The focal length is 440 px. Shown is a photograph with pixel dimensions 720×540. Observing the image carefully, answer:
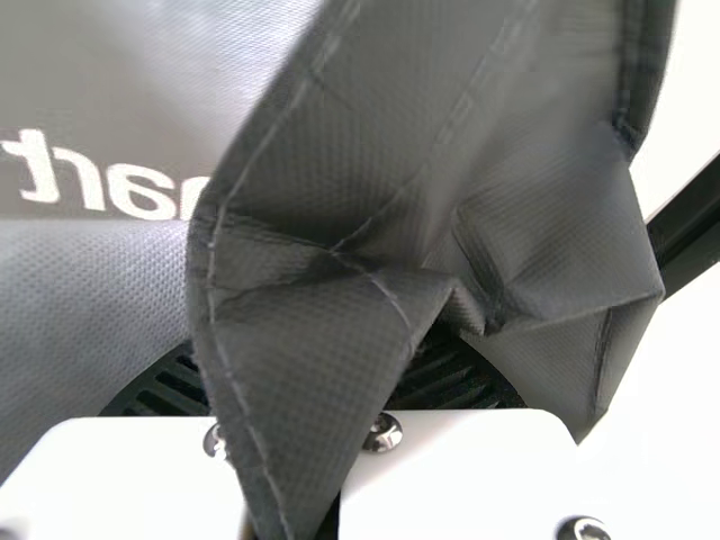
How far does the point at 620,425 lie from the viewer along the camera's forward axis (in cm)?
34.5

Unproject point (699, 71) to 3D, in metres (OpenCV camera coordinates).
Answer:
(0.158, -0.093, 0.205)

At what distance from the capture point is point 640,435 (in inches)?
13.42

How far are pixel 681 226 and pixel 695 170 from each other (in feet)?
0.108

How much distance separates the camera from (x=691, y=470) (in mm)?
321

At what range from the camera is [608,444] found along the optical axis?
333 mm

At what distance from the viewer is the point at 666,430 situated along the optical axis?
32.1cm

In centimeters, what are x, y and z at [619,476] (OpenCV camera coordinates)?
(19.0, 15.2, 32.1)

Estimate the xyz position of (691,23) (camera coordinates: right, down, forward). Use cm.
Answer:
(14.8, -11.1, 19.7)

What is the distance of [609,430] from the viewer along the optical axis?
342 millimetres

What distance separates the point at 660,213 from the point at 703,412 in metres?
0.146

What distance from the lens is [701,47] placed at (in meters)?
0.199

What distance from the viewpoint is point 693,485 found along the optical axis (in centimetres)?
32.4

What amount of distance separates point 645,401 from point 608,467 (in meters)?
0.056

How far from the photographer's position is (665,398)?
0.309 m

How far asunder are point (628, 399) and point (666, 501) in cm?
7.2
